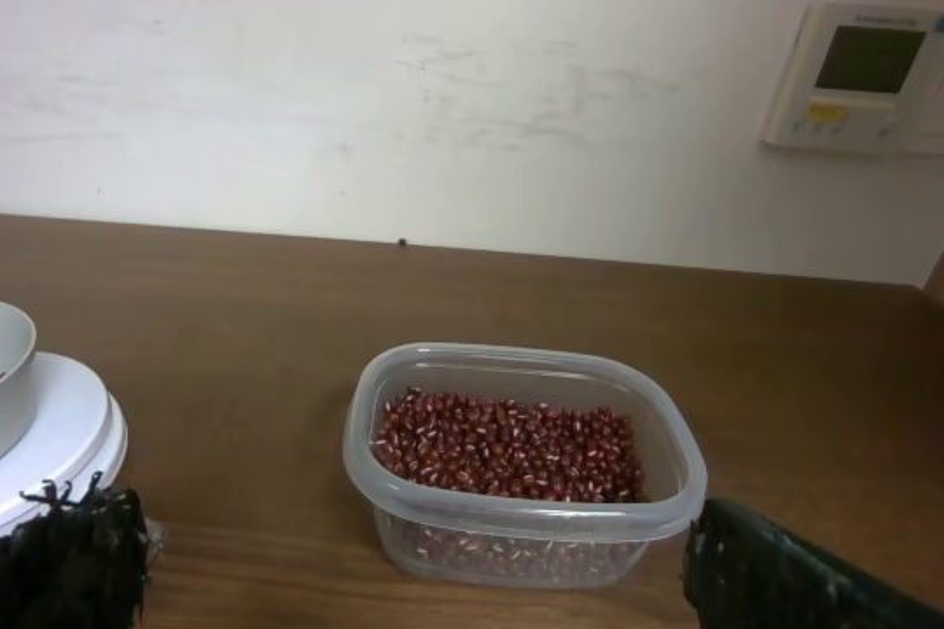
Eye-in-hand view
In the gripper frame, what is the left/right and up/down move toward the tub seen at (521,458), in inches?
It's 1.9 inches right and 4.6 inches down in the gripper's frame.
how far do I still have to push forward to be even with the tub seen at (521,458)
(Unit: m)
0.160 metres.
